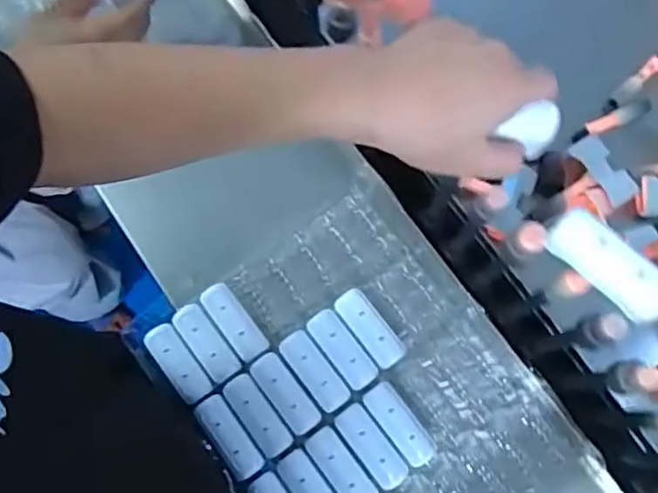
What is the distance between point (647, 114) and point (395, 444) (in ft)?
1.418

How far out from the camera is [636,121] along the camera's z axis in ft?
2.242

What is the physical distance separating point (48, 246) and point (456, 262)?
0.674 metres

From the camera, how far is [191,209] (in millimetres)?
663

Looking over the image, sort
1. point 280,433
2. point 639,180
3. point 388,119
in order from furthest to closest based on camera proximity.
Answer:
1. point 639,180
2. point 280,433
3. point 388,119

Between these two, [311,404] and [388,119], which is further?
[311,404]

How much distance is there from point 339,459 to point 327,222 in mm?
215

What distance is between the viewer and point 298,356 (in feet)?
1.890

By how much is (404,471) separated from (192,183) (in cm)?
34.7

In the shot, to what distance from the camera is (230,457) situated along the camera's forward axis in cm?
56.2

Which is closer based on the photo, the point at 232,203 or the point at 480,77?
the point at 480,77

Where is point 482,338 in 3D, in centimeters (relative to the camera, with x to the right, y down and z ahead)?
(14.7, 8.8, 62.1)

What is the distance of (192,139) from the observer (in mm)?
358

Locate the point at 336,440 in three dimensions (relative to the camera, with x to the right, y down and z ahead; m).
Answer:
(0.006, 0.169, 0.563)

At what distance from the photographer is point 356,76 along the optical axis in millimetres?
358

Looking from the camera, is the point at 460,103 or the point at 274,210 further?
the point at 274,210

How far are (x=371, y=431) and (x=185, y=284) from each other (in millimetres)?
234

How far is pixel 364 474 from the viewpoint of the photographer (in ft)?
1.826

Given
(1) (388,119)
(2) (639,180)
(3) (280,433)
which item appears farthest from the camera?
(2) (639,180)

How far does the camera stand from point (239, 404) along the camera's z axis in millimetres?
572

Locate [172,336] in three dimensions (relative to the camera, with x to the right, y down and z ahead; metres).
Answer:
(-0.142, 0.082, 0.584)

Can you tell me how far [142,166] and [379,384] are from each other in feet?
0.998

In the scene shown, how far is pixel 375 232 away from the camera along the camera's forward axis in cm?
61.6
